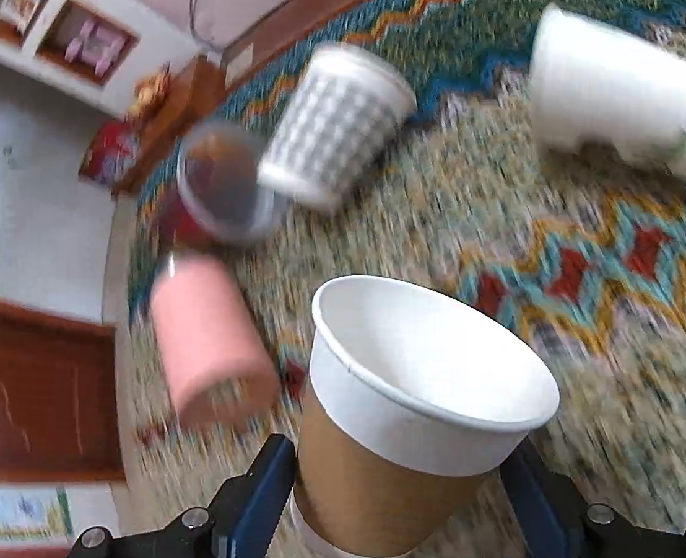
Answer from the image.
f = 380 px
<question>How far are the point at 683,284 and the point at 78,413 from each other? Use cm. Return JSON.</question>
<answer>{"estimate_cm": 240.6}</answer>
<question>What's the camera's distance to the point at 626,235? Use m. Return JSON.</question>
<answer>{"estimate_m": 0.123}</answer>
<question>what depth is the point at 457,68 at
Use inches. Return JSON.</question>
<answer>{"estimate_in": 7.9}</answer>
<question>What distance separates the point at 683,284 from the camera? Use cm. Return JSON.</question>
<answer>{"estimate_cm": 10.4}</answer>
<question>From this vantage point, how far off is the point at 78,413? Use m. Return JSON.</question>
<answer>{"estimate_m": 1.699}</answer>
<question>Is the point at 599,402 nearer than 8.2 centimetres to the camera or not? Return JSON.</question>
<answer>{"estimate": false}</answer>
